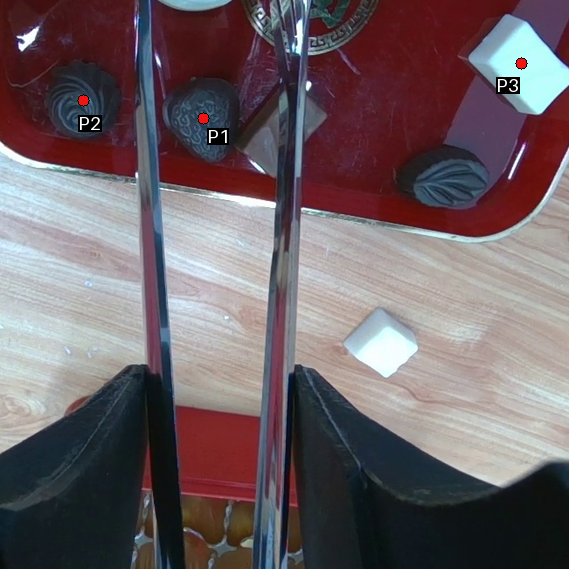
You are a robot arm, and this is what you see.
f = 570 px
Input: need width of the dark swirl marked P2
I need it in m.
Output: 0.028
